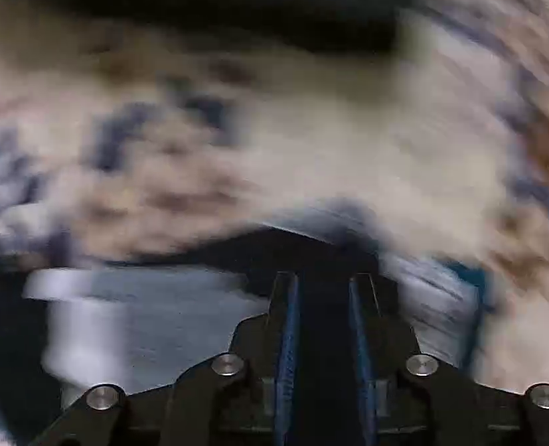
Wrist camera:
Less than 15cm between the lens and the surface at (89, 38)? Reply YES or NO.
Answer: NO
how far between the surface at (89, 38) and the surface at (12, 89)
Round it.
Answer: around 7cm
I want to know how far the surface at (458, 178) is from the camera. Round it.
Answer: around 21cm
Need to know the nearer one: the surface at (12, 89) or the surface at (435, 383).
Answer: the surface at (435, 383)
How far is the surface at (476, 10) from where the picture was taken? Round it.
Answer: around 20cm
